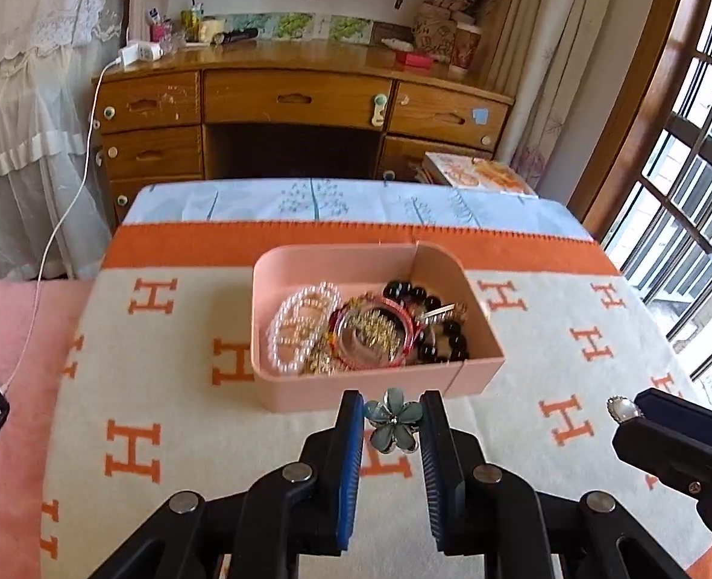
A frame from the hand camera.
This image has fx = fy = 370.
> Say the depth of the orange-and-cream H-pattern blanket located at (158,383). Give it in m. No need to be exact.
around 0.25 m
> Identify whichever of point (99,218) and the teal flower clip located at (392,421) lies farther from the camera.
point (99,218)
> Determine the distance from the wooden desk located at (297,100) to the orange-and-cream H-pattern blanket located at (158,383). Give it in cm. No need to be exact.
around 82 cm
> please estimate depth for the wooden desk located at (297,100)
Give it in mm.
around 860 mm
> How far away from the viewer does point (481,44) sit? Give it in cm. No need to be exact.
around 101 cm
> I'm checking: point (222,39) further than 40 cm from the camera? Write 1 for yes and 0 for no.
1
